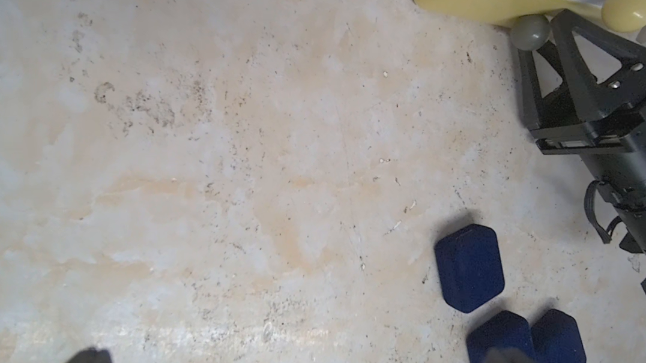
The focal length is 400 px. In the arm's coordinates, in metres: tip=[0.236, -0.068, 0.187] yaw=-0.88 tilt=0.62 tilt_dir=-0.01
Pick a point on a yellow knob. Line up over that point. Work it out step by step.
Yellow knob: pixel (630, 3)
Where the gripper would land: (169, 217)
Error right in the image ≈ 0.273 m
Error up in the image ≈ 0.128 m
Image right, in the arm's axes = (cos(yaw), sin(yaw)) = (cos(-0.88), sin(-0.88)) = (0.637, -0.771)
Image up, in the arm's axes = (-sin(yaw), cos(yaw)) = (0.771, 0.637)
Move = error right · image right + error up · image up = 0.273 · (0.637, -0.771) + 0.128 · (0.771, 0.637) = (0.273, -0.129) m
Target = tip + move = (0.236, -0.068) + (0.273, -0.129) = (0.509, -0.197) m
Length of the move = √(0.273² + (-0.129)²) = 0.302 m
Lined up before moving (within 0.02 m)? 0.302 ≥ 0.02, so no
